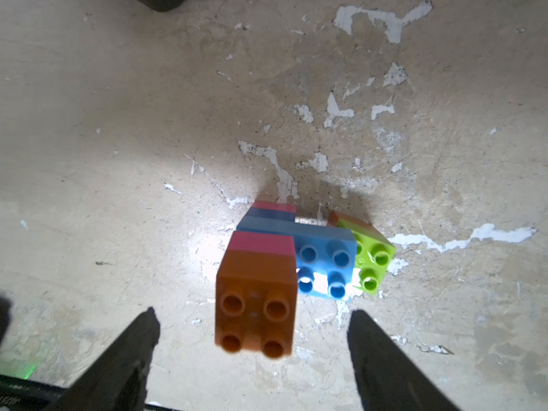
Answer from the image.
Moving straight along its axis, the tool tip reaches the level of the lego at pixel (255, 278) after 0.009 m.
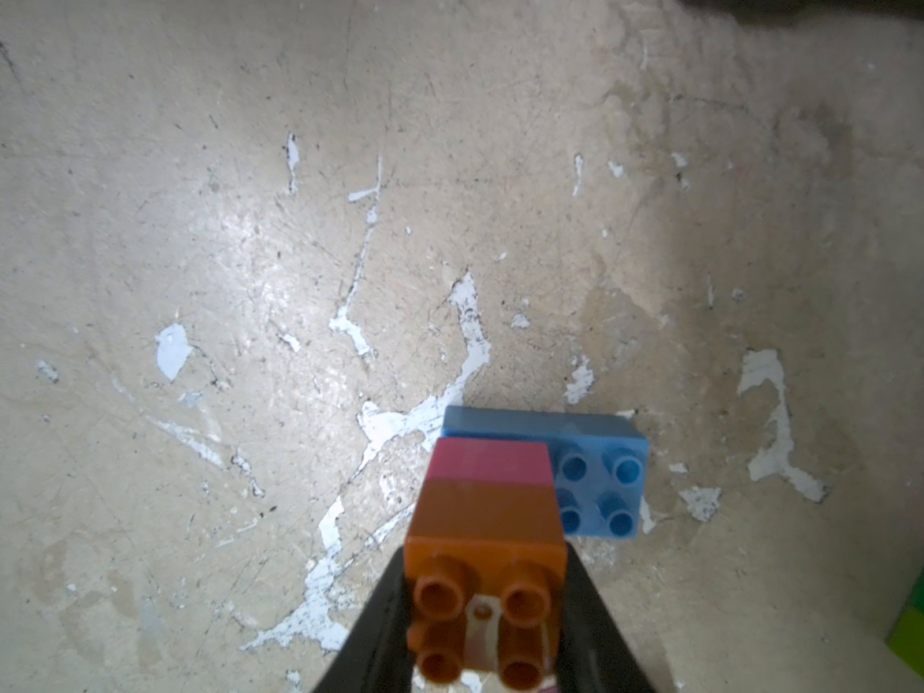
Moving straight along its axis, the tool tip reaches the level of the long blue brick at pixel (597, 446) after 0.031 m.
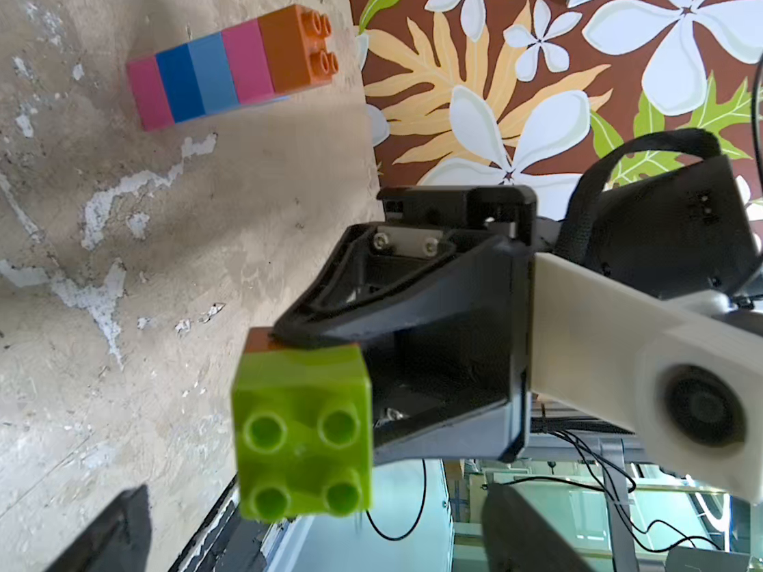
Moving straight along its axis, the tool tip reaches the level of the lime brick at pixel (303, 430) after 0.013 m.
